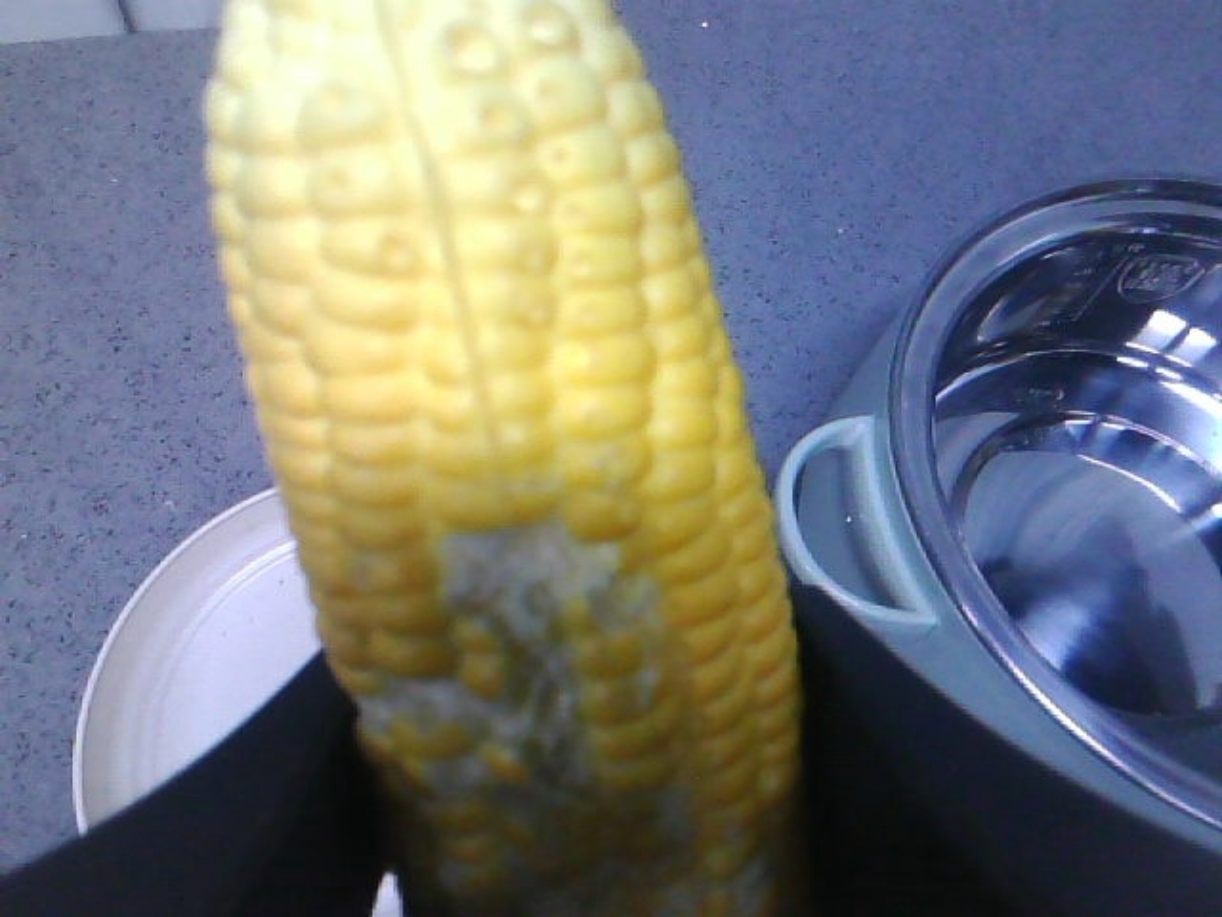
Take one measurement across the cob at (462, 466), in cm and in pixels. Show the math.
Actual size ≈ 4.3 cm
Edge pixels: (286, 509), (741, 398)
Size in the image = √((741 − 286)² + (509 − 398)²) = 468 px
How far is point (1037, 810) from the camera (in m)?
0.068
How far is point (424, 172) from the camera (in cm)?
7.3
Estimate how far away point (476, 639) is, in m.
0.081
